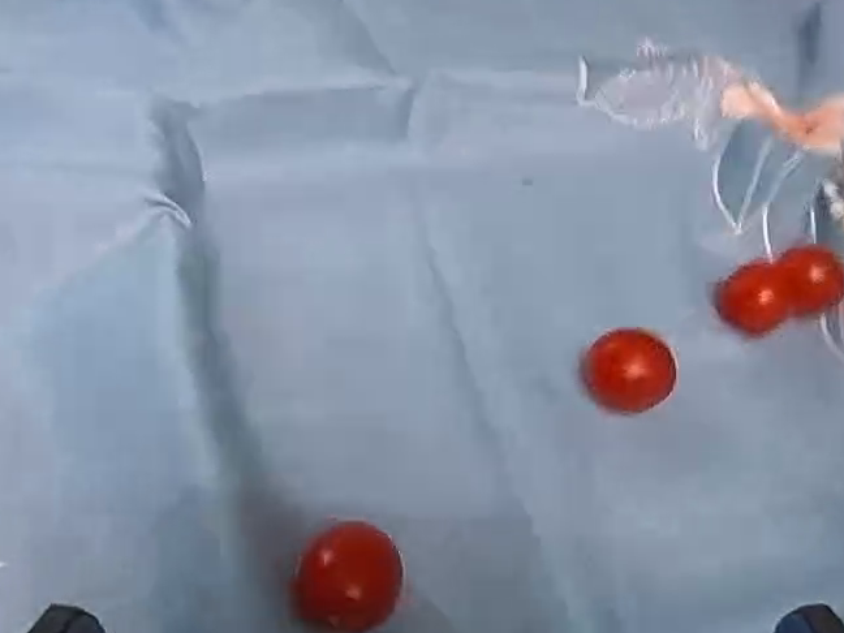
(1) Check this for me: is the cherry tomato @ x=352, y=572 narrower than 0.4 inches? Write 1 for yes and 0 for no.
Solution: 0
(2) Answer farther or closer: relative to the camera, which way must the cherry tomato @ x=352, y=572 move to reach the cloth @ x=228, y=202?
Solution: farther
(3) which way does the cherry tomato @ x=352, y=572 move in the image to get to the cloth @ x=228, y=202, up or down?
Solution: up
(4) Keeping the camera still, which direction would the cloth @ x=228, y=202 have to move to be centred left-to-right in the image? Answer left or right.
Solution: right
